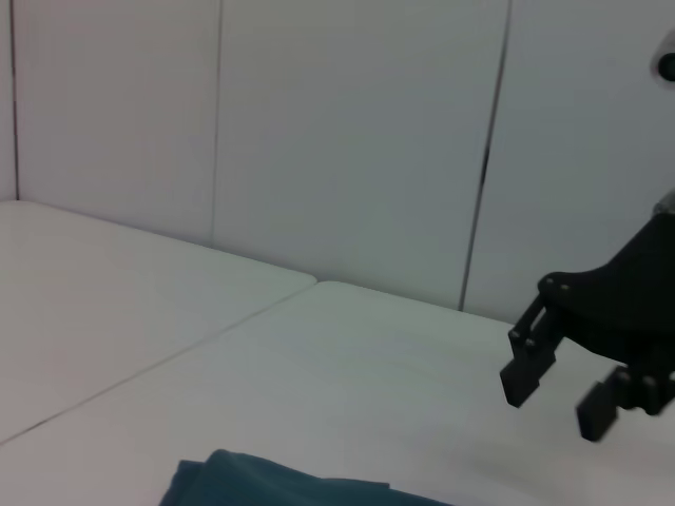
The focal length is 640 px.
proximity winner the point at (x=313, y=152) vs the point at (x=56, y=205): the point at (x=313, y=152)
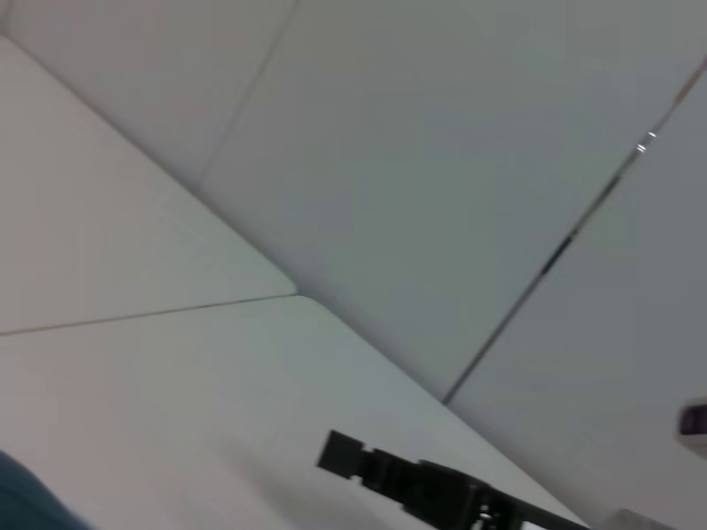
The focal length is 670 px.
proximity winner the point at (x=162, y=140) vs the point at (x=525, y=242): the point at (x=525, y=242)
